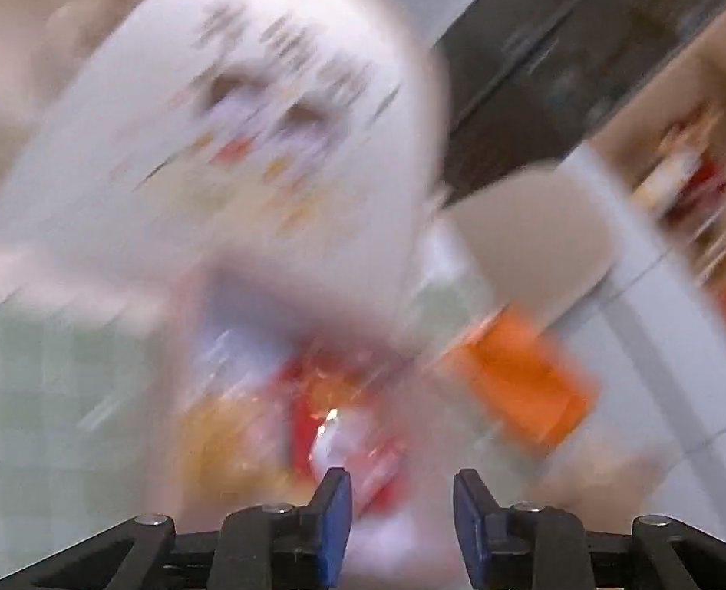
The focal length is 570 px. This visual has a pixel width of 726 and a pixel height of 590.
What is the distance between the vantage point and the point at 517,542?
0.315ft

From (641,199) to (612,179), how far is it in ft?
0.339

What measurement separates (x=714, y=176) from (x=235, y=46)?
1.482m

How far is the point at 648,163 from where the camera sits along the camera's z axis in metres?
1.447

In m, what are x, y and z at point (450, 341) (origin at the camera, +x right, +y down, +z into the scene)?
(0.098, 0.051, 0.642)

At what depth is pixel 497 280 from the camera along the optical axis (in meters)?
1.415

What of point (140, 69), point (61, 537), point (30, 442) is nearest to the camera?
point (61, 537)

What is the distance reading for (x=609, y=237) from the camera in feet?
4.342

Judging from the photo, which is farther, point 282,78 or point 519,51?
point 519,51

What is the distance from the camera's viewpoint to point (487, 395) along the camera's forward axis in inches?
22.80

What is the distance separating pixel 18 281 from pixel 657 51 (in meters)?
1.647

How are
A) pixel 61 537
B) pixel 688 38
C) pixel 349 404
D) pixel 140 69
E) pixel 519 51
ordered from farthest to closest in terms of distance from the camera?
pixel 519 51 → pixel 688 38 → pixel 349 404 → pixel 140 69 → pixel 61 537

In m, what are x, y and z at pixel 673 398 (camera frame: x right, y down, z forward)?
(0.706, 0.226, 1.159)

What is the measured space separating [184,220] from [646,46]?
1.542 metres

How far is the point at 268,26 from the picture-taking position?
400 mm

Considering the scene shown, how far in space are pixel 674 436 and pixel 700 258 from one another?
21.09 inches

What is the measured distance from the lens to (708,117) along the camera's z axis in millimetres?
1417

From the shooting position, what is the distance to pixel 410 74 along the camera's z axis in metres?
0.493

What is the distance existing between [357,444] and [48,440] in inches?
8.43

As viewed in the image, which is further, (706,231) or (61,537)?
(706,231)

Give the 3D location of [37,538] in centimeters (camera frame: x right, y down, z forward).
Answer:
(-17.5, 12.3, 24.8)

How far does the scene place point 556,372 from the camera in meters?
0.564

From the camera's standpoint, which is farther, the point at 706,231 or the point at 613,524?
the point at 706,231
